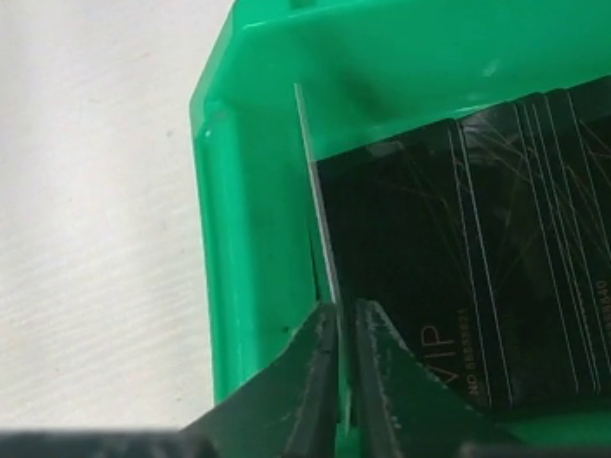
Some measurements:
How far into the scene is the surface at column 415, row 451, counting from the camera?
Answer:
About 0.072 m.
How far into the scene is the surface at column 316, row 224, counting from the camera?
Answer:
About 0.218 m.
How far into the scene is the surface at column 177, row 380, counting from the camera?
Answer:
About 0.239 m.
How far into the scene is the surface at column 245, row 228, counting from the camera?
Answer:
About 0.189 m.
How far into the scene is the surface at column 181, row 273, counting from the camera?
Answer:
About 0.245 m.
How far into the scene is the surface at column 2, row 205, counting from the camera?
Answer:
About 0.277 m.
